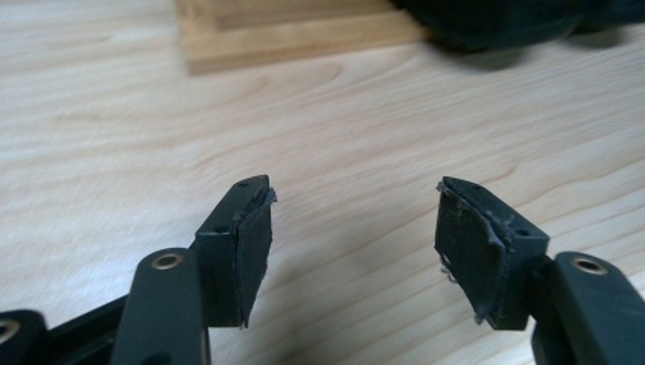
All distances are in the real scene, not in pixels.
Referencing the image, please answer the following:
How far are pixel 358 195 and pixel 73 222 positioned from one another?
4.39 inches

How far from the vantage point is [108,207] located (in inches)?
5.05

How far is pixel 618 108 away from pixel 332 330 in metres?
0.208

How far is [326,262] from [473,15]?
0.155m

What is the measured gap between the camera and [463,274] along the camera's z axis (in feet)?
0.285

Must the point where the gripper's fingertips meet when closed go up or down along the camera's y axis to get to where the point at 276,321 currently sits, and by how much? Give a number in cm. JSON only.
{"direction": "down", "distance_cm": 4.0}

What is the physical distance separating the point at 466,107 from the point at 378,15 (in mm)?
80

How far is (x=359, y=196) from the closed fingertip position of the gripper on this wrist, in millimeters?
30

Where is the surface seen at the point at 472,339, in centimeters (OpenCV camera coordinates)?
(5.2, 5.5, 11.4)

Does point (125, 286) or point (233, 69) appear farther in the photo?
point (233, 69)

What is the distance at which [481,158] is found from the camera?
16.1 centimetres

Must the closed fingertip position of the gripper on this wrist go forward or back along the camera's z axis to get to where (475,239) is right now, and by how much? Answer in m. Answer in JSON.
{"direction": "back", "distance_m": 0.032}

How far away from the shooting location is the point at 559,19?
17.4 centimetres

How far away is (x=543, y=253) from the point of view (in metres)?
0.070

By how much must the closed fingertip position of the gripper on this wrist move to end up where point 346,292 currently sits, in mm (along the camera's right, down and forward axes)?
(-1, 32, 6)

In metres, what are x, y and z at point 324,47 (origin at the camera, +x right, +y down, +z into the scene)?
(0.001, -0.077, 0.187)

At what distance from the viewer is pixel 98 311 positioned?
6.3 cm

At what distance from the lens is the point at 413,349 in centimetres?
11.1

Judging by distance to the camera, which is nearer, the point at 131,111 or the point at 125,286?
the point at 125,286

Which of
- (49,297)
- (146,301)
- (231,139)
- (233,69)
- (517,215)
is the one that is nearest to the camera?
(146,301)

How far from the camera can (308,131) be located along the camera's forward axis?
0.525 feet

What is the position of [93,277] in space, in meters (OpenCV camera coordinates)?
(-0.080, 0.033, 0.114)

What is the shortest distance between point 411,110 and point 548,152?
72mm

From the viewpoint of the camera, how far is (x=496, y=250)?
73mm

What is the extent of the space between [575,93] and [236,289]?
22.3cm

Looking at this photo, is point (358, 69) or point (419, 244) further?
point (358, 69)

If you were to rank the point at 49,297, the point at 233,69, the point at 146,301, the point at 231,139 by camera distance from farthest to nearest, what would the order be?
the point at 233,69 → the point at 231,139 → the point at 49,297 → the point at 146,301
